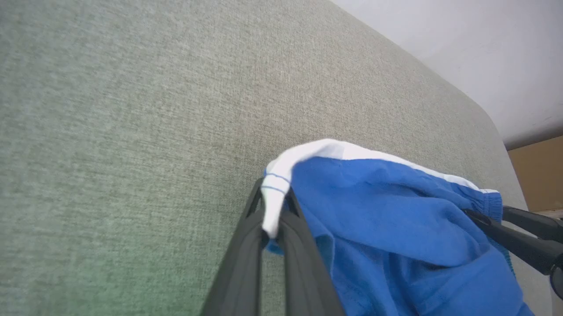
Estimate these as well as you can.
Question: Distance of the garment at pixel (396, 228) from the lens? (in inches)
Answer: 5.2 inches

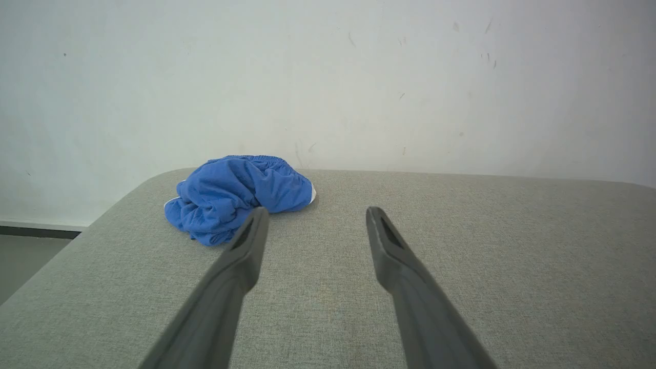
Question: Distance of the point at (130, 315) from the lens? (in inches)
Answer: 9.3 inches

